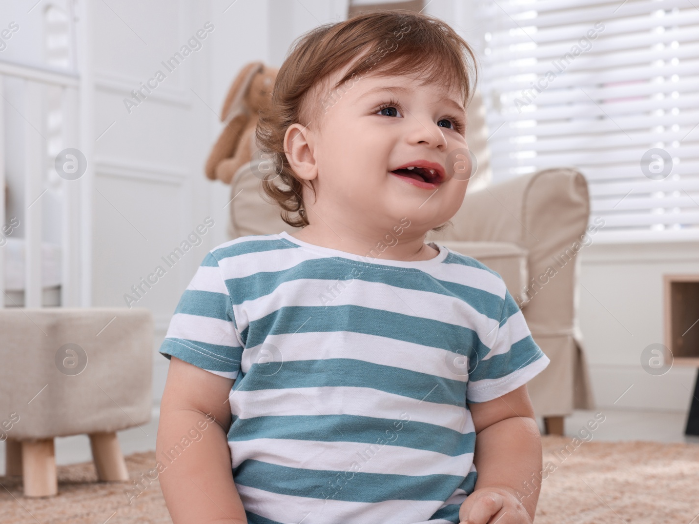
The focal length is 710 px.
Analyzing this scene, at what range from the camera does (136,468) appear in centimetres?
135

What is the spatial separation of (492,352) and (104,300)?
1.87 m

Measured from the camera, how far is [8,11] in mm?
2293

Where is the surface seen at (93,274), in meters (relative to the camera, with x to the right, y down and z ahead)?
(-0.79, 0.04, 2.21)

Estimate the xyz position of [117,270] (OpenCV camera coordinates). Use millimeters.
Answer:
(-754, 28, 2327)

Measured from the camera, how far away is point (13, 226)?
2.13 metres

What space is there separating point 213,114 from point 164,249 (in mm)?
578

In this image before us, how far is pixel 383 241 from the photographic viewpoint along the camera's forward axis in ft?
2.07

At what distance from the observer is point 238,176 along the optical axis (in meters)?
1.59

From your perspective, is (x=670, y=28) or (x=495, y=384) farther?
(x=670, y=28)

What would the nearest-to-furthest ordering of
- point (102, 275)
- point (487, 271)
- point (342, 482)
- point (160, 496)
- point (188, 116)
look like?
point (342, 482), point (487, 271), point (160, 496), point (102, 275), point (188, 116)

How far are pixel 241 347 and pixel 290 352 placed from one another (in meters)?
0.04

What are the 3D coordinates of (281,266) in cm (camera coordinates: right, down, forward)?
(-6, 0, 61)

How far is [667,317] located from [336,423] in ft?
5.02

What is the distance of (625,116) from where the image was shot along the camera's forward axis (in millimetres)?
2498

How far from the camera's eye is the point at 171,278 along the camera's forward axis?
2.58 meters

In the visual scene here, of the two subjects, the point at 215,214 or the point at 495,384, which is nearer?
the point at 495,384

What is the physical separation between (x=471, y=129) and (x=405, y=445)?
1785mm

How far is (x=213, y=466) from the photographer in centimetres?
56

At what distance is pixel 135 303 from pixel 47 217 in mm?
395

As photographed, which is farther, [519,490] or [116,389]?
[116,389]

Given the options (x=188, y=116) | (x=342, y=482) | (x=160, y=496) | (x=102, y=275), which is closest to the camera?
(x=342, y=482)

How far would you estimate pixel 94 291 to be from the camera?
7.25ft
